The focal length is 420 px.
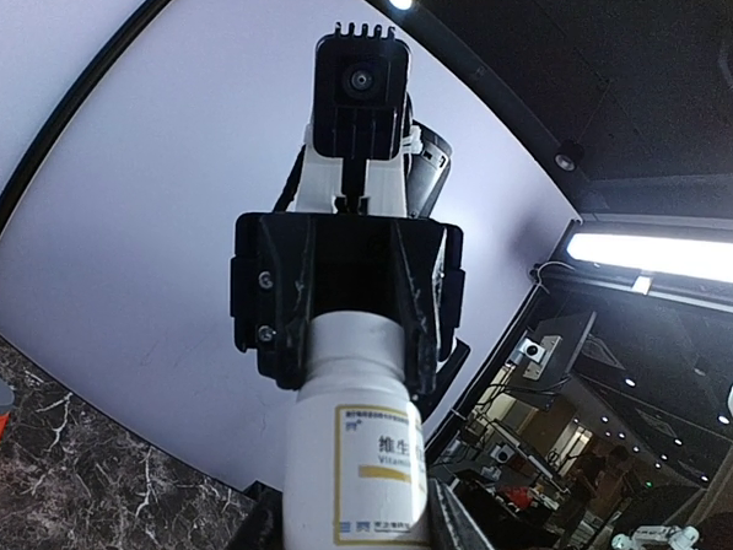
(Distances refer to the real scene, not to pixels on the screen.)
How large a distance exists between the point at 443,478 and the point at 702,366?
418.8 centimetres

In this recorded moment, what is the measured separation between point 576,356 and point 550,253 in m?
0.274

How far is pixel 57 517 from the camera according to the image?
1.133 ft

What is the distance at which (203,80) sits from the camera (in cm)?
68.2

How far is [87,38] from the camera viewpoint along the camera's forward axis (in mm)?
536

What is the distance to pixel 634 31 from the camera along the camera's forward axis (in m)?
1.930

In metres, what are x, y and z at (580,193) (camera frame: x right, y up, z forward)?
(1.691, 0.646, 3.006)

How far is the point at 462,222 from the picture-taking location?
0.855 meters

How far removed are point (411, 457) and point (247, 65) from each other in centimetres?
78.7

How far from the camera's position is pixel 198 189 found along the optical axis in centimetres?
70.5

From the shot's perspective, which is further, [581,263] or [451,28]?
[451,28]

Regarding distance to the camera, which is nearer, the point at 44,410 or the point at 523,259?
the point at 44,410

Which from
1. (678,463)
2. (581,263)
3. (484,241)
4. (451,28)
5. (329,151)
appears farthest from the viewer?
(678,463)

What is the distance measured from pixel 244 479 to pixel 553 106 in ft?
9.595

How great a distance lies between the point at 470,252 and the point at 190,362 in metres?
0.604

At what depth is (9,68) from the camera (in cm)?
39.6

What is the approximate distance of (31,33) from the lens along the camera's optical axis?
1.292ft

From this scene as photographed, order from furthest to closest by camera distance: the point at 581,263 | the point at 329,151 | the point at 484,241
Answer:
the point at 484,241 → the point at 581,263 → the point at 329,151

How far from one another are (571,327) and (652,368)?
4.589 meters

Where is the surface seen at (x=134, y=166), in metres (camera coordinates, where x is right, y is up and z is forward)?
(-0.417, 0.199, 0.665)

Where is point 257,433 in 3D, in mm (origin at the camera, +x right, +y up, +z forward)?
(-216, -318, 782)

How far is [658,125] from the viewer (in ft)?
7.624

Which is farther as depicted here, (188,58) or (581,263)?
(581,263)
